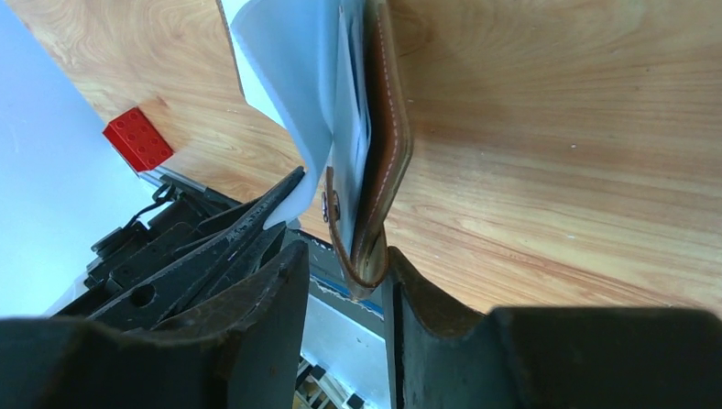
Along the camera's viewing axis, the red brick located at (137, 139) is 42.6 centimeters out.
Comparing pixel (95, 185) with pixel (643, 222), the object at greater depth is pixel (95, 185).
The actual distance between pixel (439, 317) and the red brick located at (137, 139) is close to 44.4 centimeters.
